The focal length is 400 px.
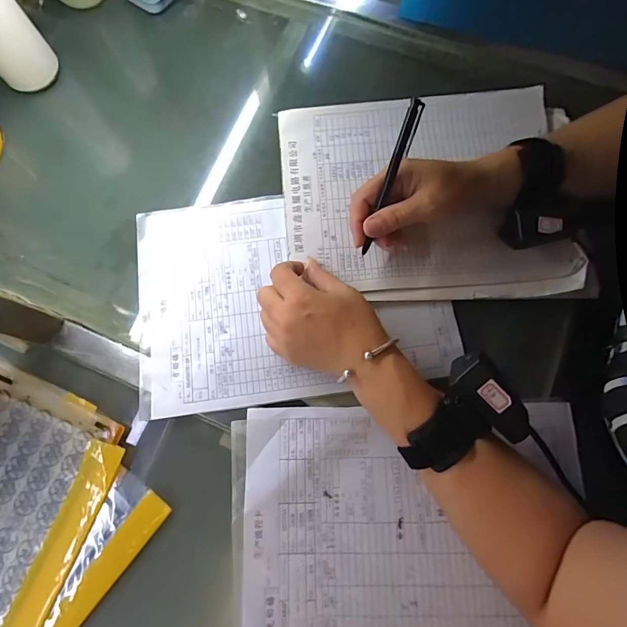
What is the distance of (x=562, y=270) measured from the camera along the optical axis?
0.386 m

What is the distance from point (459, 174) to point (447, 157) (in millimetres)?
103

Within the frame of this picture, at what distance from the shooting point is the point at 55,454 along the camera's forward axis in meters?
0.359

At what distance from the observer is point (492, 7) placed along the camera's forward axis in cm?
60.4

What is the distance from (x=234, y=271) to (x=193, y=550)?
262mm

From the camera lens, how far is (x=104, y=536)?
0.343 m

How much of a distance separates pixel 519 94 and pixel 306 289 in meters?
0.336

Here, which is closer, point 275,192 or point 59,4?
point 275,192

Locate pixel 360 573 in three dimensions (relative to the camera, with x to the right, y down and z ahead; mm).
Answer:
(39, 215, 331)

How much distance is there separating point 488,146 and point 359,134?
14.2 centimetres

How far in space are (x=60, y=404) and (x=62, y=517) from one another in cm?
9.8

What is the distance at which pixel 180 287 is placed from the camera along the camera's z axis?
1.340 ft

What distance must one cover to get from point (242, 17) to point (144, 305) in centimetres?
39.1

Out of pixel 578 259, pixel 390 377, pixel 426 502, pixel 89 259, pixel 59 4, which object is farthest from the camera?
pixel 59 4

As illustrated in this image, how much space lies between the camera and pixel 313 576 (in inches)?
13.14

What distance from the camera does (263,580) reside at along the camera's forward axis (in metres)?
0.335

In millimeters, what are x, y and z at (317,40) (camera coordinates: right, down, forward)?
(5, -334, 489)

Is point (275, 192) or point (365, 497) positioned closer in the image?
point (365, 497)

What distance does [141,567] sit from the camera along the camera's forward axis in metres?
0.346

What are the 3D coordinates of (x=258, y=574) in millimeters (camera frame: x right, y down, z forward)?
(-46, 219, 335)

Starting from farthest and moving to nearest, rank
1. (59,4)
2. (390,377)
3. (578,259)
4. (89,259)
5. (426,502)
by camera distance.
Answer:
(59,4) > (89,259) > (578,259) > (426,502) > (390,377)

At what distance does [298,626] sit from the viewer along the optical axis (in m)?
0.324

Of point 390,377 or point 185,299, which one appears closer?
point 390,377
